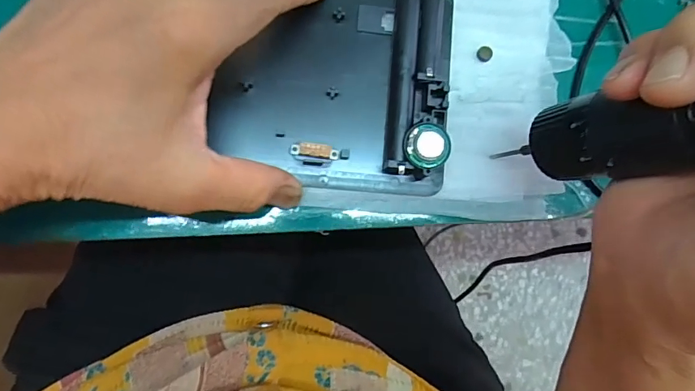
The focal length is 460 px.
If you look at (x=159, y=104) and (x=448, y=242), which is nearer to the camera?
(x=159, y=104)

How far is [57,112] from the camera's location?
0.503 ft

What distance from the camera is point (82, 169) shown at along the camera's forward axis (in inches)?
6.29

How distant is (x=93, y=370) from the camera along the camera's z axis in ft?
1.035

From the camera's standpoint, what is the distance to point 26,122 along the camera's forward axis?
0.153 meters

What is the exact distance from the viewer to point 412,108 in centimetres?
23.0

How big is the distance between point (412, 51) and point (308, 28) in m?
0.056

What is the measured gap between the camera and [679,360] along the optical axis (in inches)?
6.41

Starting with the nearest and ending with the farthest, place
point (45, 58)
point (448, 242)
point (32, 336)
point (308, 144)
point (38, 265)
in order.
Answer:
point (45, 58) → point (308, 144) → point (32, 336) → point (38, 265) → point (448, 242)

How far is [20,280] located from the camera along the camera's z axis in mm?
512

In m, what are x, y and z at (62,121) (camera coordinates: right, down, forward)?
(-0.099, -0.026, 0.154)

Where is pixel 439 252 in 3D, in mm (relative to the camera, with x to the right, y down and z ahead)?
(201, 124, 1003)

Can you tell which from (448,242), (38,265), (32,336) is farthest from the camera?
(448,242)

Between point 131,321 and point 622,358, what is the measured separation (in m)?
0.344

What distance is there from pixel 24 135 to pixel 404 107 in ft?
0.528

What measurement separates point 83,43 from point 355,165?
0.130m

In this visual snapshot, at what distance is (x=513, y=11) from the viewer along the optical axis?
0.251 m

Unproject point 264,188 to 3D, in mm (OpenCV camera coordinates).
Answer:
(-38, -3, 206)

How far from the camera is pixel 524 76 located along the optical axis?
0.247 m

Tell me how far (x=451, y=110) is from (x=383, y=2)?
2.69 inches

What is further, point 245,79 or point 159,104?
point 245,79

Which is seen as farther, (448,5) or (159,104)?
(448,5)
